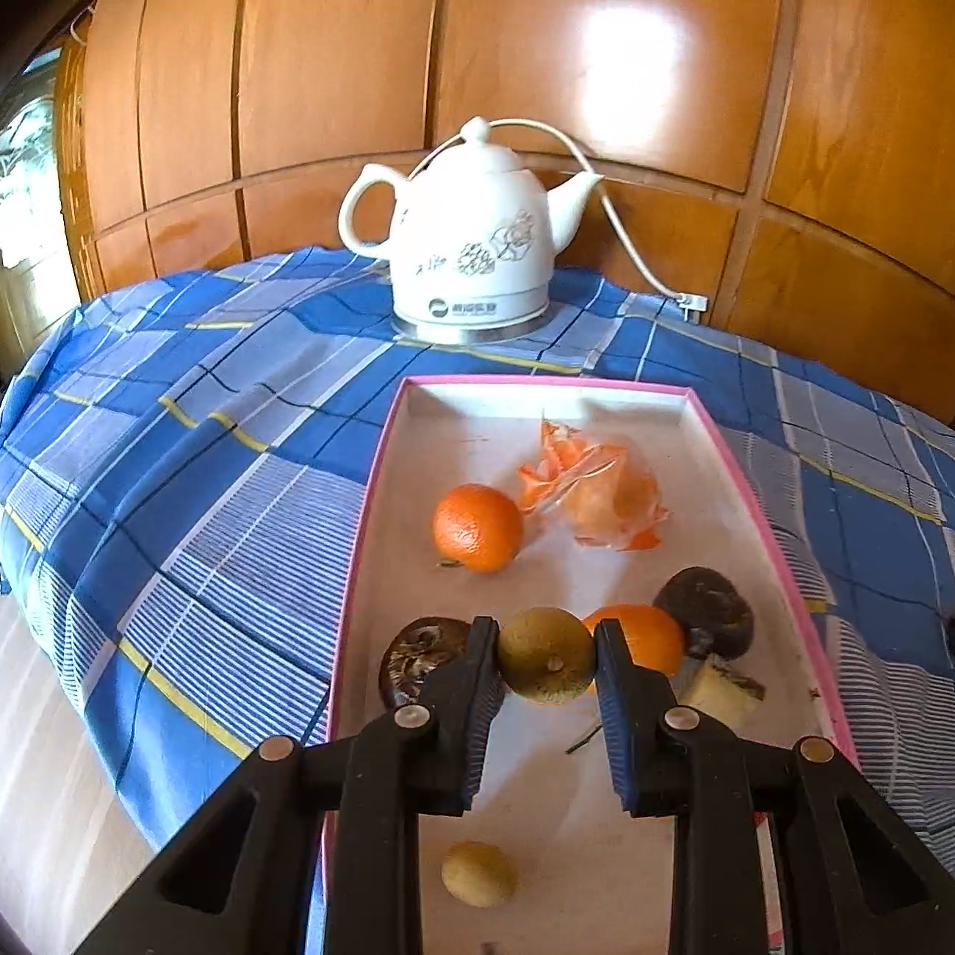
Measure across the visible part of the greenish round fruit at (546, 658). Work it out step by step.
Actual span ≈ 2.5 cm
Opposite edges: (546, 607), (546, 704)
Span in pixels = 704 - 607 = 97 px
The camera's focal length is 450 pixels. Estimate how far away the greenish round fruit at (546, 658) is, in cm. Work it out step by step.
Depth = focal length · actual span / span in pixels = 450 · 2.5 / 97 = 11.6 cm
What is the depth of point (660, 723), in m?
0.076
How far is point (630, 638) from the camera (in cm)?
14.6
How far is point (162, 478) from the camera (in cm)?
20.2
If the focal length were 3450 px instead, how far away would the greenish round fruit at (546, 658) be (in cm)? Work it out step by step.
Depth = focal length · actual span / span in pixels = 3450 · 2.5 / 97 = 88.9 cm
